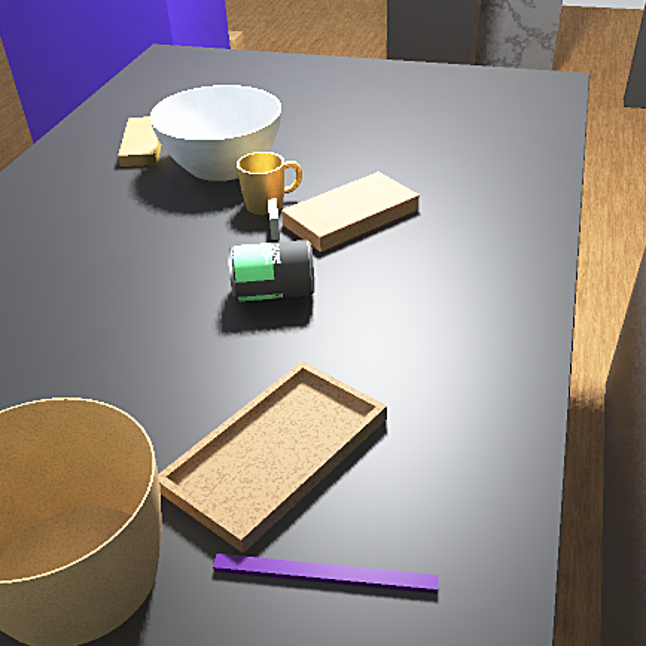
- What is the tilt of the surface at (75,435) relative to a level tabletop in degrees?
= 83
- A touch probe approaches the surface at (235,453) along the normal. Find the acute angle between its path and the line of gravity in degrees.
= 0
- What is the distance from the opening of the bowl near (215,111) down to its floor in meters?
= 0.09
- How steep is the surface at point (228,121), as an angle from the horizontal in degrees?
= 59
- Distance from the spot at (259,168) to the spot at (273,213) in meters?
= 0.13
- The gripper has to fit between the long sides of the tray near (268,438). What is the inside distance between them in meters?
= 0.11
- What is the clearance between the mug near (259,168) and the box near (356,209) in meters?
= 0.04
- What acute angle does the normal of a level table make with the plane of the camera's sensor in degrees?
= 38
